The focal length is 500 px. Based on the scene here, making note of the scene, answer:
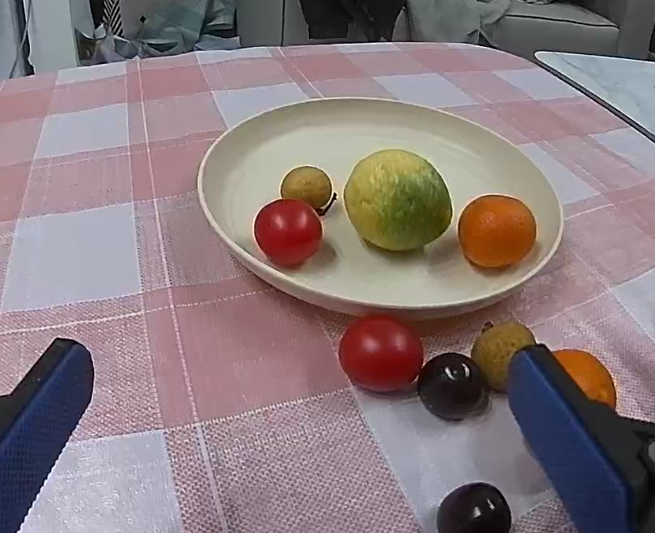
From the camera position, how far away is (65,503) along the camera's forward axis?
0.158 metres

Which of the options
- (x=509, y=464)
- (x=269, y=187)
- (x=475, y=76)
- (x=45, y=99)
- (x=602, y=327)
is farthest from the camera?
(x=475, y=76)

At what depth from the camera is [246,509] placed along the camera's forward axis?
0.557ft

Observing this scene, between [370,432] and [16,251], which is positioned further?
[16,251]

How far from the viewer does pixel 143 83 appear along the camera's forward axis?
0.462 meters

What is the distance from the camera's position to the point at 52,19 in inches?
46.93

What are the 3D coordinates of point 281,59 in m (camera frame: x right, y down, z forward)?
(-0.051, -0.237, 0.537)

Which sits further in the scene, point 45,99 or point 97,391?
point 45,99

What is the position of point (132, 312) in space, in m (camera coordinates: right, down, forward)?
(-0.097, 0.025, 0.237)

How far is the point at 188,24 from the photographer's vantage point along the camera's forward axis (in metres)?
1.641

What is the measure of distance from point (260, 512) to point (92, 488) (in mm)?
66

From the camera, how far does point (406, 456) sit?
0.191 metres

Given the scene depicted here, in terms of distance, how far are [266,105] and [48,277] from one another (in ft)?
0.862

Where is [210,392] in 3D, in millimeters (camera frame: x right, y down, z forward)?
(-50, 56, 208)

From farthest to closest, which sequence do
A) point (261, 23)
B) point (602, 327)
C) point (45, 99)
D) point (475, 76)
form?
point (261, 23) → point (475, 76) → point (45, 99) → point (602, 327)

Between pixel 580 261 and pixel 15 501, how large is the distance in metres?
0.313

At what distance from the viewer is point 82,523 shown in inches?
6.04

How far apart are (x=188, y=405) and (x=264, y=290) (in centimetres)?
7.8

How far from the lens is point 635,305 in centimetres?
26.2

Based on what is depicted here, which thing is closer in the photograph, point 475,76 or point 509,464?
point 509,464

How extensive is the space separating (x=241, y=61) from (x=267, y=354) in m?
0.407

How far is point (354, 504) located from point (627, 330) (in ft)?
0.599

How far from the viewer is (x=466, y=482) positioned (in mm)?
183
